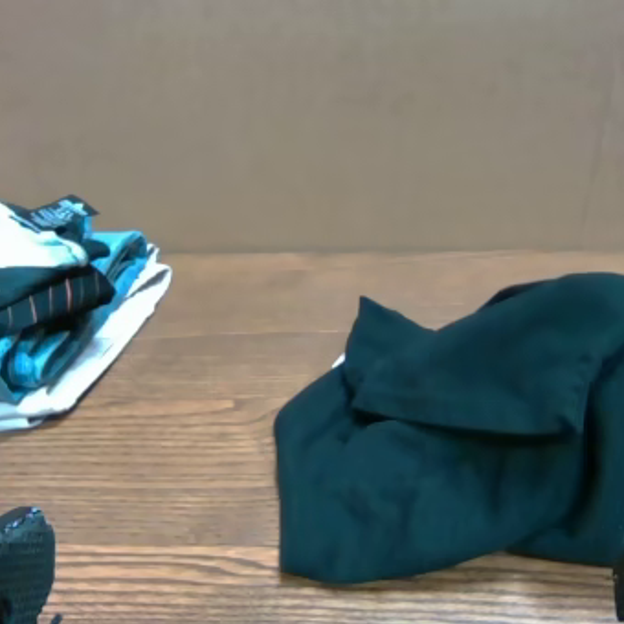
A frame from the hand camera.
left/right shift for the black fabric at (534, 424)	0.084 meters to the right.
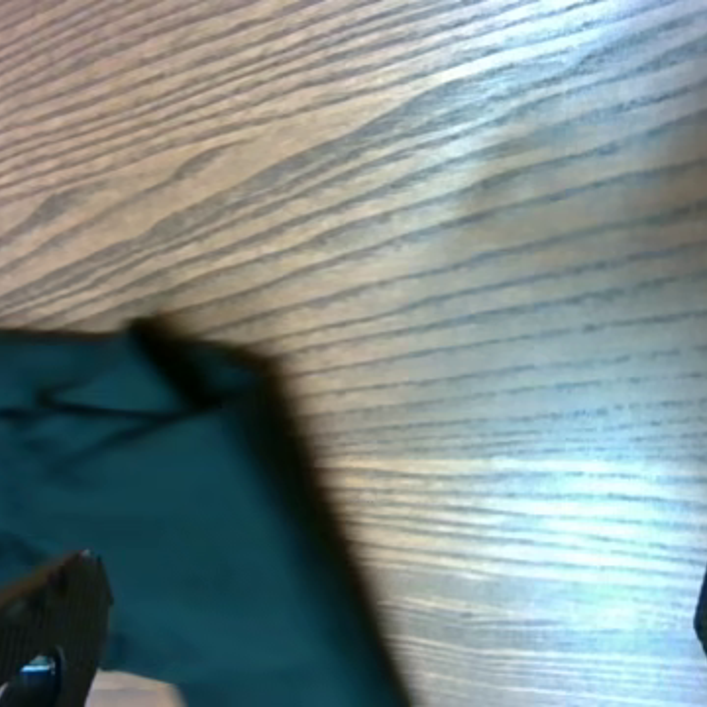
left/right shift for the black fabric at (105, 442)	0.128 meters to the left.
